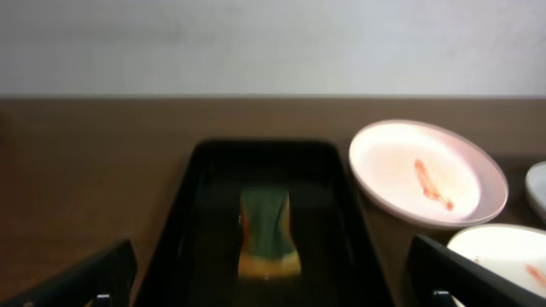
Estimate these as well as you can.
- What's the horizontal offset of the black tray @ column 190, row 280 from the tool tip in this view?
- Left: 3.0 in
- In the direction the gripper is pointing, how far off is the black tray @ column 190, row 280?
- 4.1 in
- If we only count the gripper's forward direction, how far is the plate @ column 427, row 175 from the fingertips?
- 9.8 in
- left or right of the jaws: the plate @ column 427, row 175
- Right
- wrist cam: the black tray @ column 190, row 280 above or below the jaws' center line, how far
- Down: 5.6 in
